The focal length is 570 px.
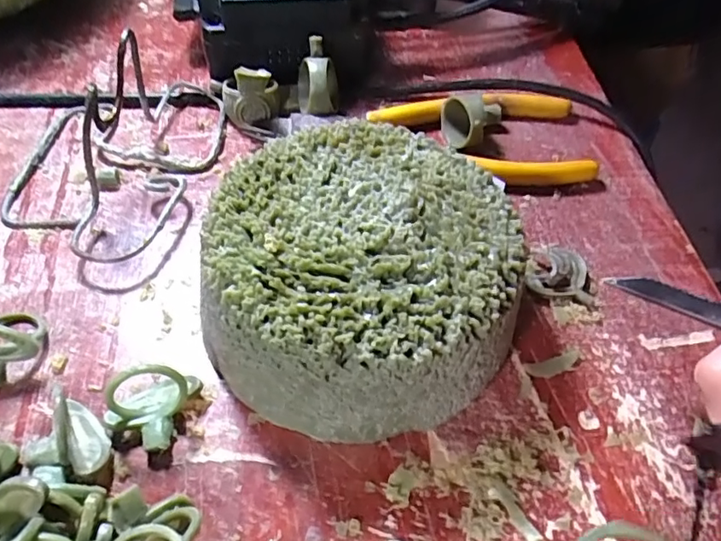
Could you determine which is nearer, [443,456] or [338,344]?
[338,344]

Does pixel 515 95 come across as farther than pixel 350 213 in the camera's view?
Yes

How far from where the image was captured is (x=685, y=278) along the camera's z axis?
228 millimetres

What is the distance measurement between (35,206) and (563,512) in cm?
22.5

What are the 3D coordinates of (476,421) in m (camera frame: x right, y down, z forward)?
(0.038, 0.049, 0.185)

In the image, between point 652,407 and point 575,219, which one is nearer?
point 652,407

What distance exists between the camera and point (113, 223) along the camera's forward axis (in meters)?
0.229

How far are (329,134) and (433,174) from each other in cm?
4.0

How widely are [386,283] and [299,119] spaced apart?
12.6 centimetres

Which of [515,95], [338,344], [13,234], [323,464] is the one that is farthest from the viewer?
[515,95]

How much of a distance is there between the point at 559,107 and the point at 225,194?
0.604ft

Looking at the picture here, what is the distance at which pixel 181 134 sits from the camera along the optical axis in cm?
26.6

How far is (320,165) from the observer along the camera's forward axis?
18.9 cm

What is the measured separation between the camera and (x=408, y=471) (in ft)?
0.568

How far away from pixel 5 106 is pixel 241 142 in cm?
11.4

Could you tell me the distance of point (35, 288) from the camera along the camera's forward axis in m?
0.207

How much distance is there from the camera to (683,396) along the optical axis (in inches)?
7.65

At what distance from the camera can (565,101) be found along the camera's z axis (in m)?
0.282

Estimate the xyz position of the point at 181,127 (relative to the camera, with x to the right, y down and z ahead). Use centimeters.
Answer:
(-8.5, -6.8, 26.8)

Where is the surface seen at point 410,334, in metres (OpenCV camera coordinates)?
(0.014, 0.017, 0.155)

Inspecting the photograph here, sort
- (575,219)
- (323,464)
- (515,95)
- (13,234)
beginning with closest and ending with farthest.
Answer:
(323,464) < (13,234) < (575,219) < (515,95)

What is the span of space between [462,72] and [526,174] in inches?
3.47

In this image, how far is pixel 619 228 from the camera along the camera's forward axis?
0.799 feet
